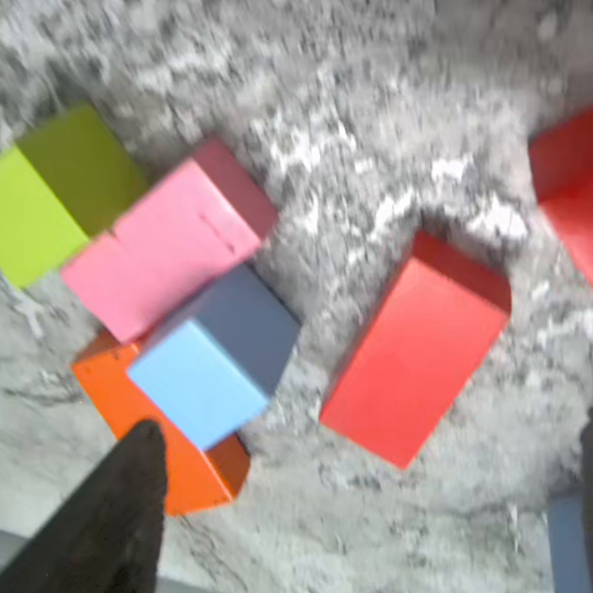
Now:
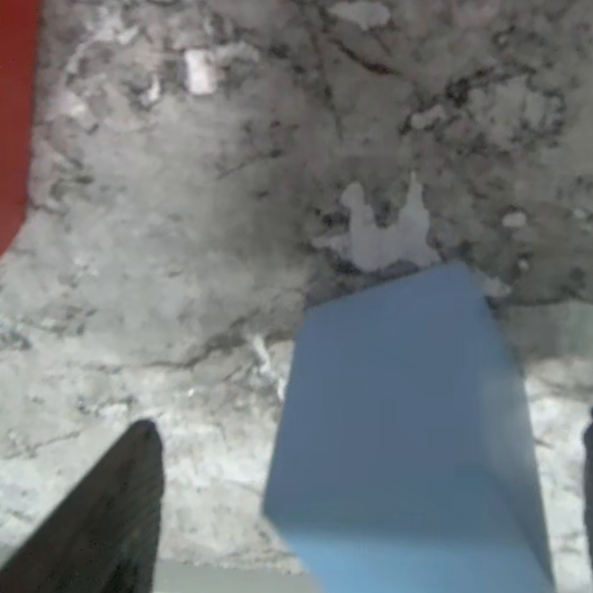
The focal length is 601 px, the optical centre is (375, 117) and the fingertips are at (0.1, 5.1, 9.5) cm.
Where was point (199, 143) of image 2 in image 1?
[521, 407]
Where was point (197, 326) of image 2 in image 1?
[482, 495]
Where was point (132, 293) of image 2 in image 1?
[453, 471]
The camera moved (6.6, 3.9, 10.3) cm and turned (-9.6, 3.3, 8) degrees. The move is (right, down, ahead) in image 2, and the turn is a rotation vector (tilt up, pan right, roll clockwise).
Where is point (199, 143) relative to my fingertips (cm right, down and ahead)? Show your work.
Same point in image 1: (521, 407)
Lens distortion: small
Corrected for the turn = (521, 407) rotated by (9.6, -3.3, -8) degrees = (507, 270)
Shift in x = 507 - 199 = 308 px
Pixels from centre = 507 - 375 = 132 px
Depth = (focal length · move right - pixels from centre · move ahead) / shift = (601 · 6.6 - 132 · 10.3) / 308 = (3966.6 - 1359.6) / 308 = 2607 / 308 = 8.5 cm
Right of the camera = (x - centre x) · depth / focal length = (199 - 375) · 8.5 / 601 = -2.5 cm
Down from the camera = (y - centre y) · depth / focal length = (143 - 117) · 8.5 / 601 = 0.4 cm
From the fingertips = (right, down, depth) - fingertips = (-2.5, 0.4, 8.5) - (0.1, 5.1, 9.5) = (-2.6, -4.7, -1.0) cm
Between the fingers? no
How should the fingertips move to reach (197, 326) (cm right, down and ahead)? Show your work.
Same point in image 1: (482, 495)
Lens distortion: small
Corrected for the turn = (482, 495) rotated by (9.6, -3.3, -8) degrees = (480, 350)
Shift in x = 480 - 197 = 283 px
Pixels from centre = 480 - 375 = 105 px
Depth = (focal length · move right - pixels from centre · move ahead) / shift = (601 · 6.6 - 105 · 10.3) / 283 = (3966.6 - 1081.5) / 283 = 2885.1 / 283 = 10.2 cm
Right of the camera ≈ -3.0 cm
Down from the camera ≈ 3.3 cm
From the fingertips = (right, down, depth) - fingertips = (-3.0, 3.3, 10.2) - (0.1, 5.1, 9.5) = (-3.1, -1.8, 0.7) cm
Between the fingers? maybe
